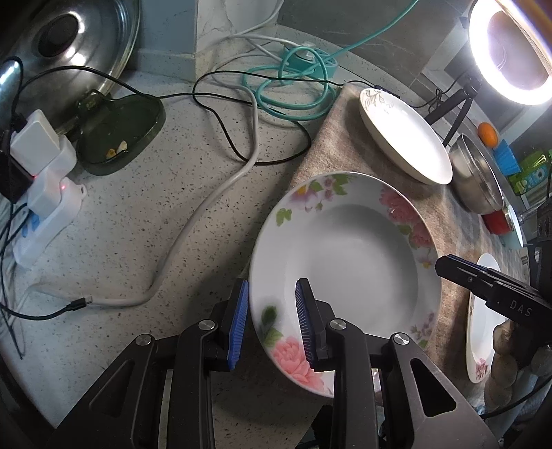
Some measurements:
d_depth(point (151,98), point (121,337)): 2.9 inches
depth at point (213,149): 8.6 inches
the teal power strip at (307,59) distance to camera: 11.5 inches
